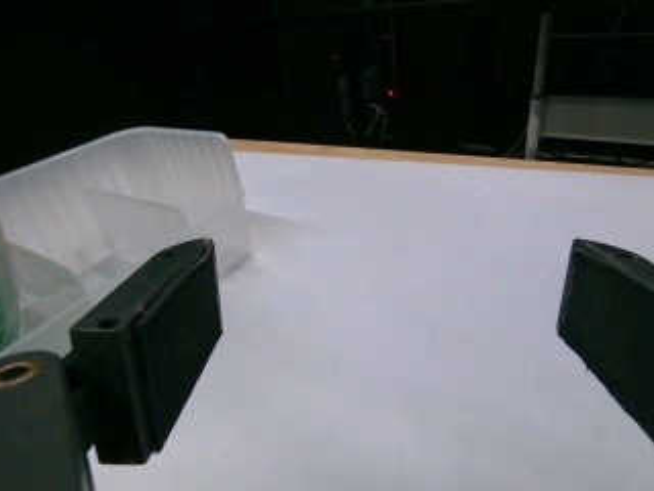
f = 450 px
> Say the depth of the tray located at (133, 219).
33.9 cm
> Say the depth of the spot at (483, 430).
19.9 cm
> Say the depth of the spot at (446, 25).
152.7 cm
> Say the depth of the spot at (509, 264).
29.6 cm
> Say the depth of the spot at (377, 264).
32.0 cm
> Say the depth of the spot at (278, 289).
31.4 cm
